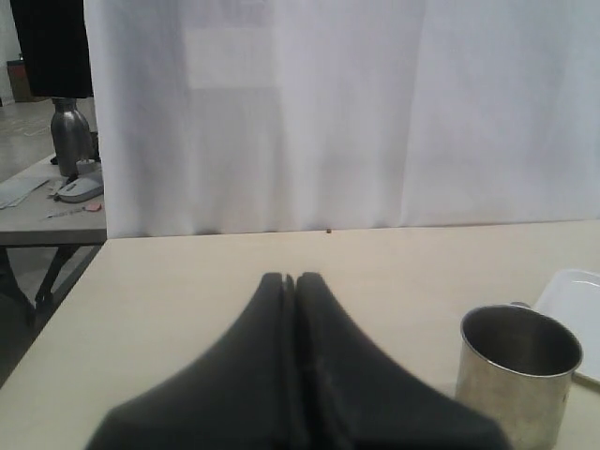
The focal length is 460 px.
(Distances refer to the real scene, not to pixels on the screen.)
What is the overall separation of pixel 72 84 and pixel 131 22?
1.135 ft

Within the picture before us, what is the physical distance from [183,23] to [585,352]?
576 mm

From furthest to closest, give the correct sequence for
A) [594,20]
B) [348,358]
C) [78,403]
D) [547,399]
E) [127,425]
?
[594,20] → [78,403] → [547,399] → [348,358] → [127,425]

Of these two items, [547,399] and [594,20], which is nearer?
[547,399]

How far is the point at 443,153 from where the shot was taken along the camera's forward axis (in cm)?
66.8

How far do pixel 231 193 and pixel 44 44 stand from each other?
0.459 meters

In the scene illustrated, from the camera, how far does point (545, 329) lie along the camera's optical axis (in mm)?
361

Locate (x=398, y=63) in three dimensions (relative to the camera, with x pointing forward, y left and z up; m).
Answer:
(0.620, -0.135, 0.188)

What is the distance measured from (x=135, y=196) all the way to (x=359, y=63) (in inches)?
14.39

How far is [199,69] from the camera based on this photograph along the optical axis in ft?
2.000

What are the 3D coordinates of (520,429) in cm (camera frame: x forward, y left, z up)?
(33.4, -15.9, -16.2)

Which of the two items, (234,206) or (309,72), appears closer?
(309,72)

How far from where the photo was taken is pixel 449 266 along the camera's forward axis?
0.597m

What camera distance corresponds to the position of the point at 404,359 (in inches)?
17.31

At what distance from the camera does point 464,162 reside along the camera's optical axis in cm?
67.5

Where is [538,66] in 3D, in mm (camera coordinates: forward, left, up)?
(632, -326, 186)

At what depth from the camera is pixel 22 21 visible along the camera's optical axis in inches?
31.10

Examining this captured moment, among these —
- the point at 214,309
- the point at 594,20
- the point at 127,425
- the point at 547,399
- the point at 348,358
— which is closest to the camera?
the point at 127,425

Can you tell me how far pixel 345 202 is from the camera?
27.06 inches

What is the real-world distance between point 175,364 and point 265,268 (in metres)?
0.188

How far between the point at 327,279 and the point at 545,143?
380 mm

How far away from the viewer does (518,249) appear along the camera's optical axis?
24.86 inches

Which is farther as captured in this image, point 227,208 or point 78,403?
point 227,208
